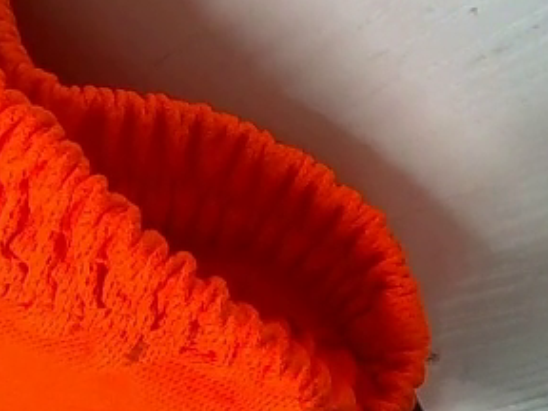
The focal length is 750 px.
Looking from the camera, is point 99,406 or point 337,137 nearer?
point 337,137

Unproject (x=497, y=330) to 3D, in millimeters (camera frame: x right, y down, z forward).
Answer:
(41, 23, 133)

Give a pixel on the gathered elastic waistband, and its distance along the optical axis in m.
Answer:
(80, 204), 0.111 m

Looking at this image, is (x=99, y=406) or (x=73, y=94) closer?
(x=73, y=94)

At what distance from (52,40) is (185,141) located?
0.130ft

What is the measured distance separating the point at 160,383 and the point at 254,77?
0.071m

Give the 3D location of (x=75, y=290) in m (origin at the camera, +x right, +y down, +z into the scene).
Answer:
(-0.029, 0.013, 0.118)

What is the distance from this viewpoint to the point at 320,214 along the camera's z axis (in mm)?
120

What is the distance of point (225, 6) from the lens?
120 mm

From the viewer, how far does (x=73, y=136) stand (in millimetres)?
120

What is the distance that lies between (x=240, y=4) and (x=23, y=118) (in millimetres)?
35

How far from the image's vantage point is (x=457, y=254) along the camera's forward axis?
12.6cm

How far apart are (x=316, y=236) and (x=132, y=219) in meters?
0.029

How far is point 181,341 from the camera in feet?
0.385

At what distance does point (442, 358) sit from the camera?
0.146 meters

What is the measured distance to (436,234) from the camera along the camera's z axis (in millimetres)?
126

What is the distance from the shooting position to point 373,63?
0.112 m
